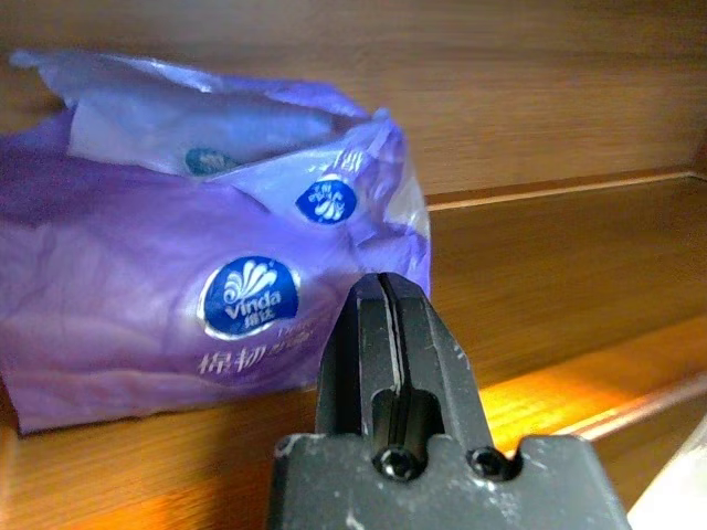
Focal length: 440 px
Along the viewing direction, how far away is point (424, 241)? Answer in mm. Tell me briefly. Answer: Roughly 142 millimetres from the viewpoint.
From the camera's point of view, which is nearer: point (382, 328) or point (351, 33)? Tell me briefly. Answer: The nearer one is point (382, 328).
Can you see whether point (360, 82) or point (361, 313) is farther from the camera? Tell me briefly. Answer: I think point (360, 82).
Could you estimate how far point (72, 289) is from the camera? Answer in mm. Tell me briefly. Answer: Maybe 96 millimetres.
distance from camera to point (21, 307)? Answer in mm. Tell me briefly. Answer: I'd say 93 millimetres.
